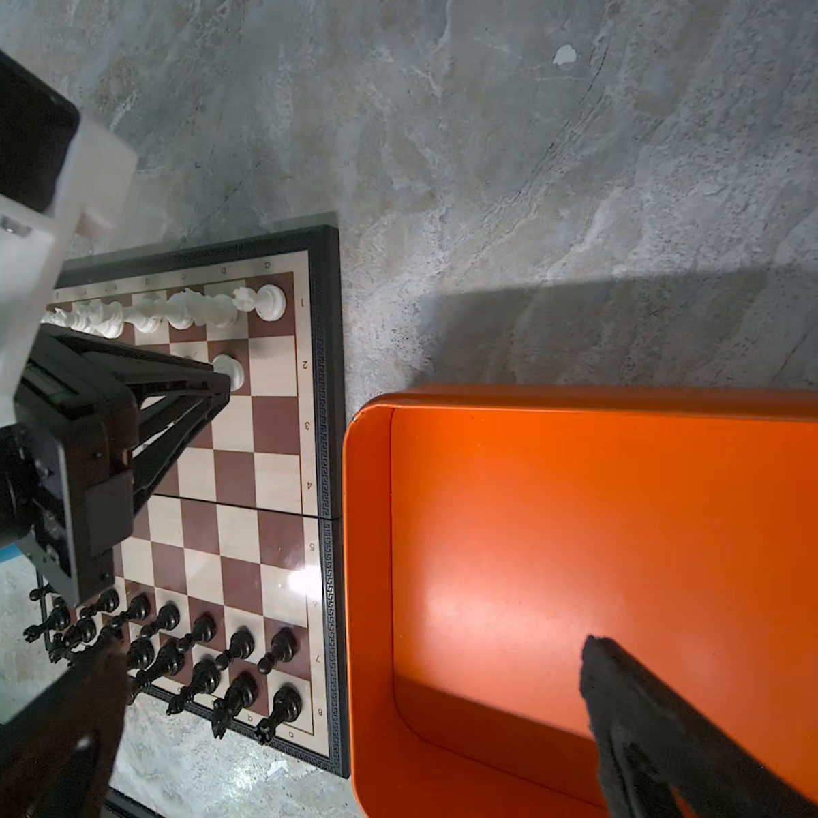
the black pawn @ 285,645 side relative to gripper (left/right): left
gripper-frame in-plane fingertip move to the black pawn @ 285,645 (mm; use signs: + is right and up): -36, -149
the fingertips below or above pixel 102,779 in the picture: above
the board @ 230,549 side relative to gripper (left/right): left
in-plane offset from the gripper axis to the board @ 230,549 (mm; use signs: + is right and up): -71, -117
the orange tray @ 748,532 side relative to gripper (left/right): right
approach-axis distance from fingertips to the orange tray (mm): 75
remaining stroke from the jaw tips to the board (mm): 155
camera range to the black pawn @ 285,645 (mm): 266
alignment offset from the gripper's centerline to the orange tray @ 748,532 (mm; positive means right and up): 156, -35
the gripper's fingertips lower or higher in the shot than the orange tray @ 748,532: lower
